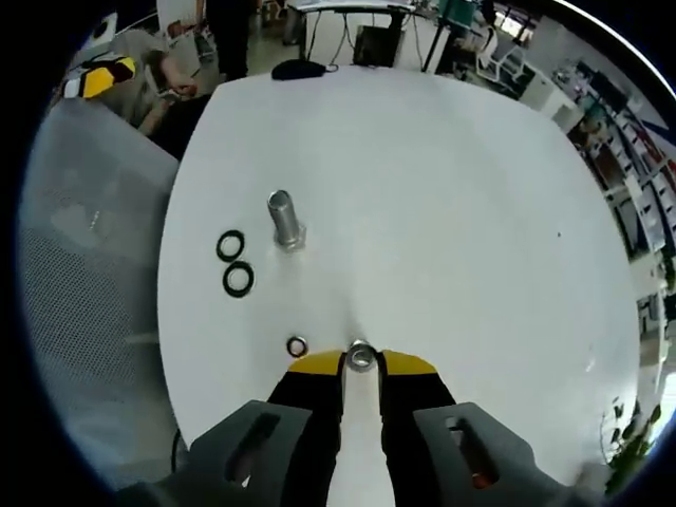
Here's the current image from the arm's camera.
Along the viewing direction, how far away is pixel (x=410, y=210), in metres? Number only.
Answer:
0.242
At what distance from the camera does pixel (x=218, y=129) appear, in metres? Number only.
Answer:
0.271
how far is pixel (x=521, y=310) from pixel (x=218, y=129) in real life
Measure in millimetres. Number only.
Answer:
505
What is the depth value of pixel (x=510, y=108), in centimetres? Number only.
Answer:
44.2
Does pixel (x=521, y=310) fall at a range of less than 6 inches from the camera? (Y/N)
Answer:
N
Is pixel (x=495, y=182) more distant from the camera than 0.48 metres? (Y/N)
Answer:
N
